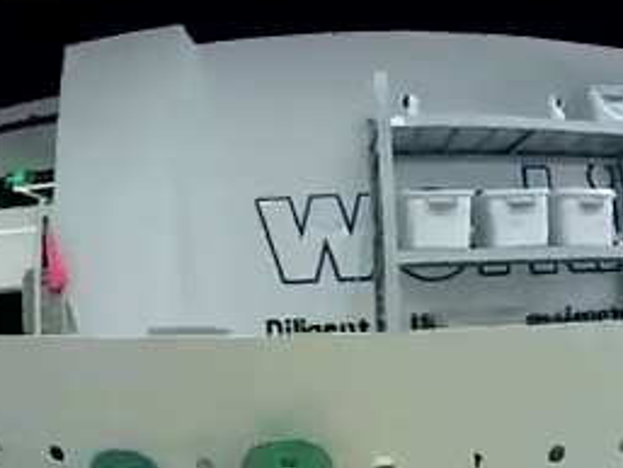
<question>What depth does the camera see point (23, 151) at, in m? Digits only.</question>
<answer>3.30</answer>
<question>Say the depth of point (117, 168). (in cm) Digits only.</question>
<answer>263</answer>
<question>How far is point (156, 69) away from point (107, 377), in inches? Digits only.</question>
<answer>113</answer>
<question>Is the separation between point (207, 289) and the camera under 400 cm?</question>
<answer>Yep.</answer>
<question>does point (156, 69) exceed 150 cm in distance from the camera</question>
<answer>Yep.</answer>
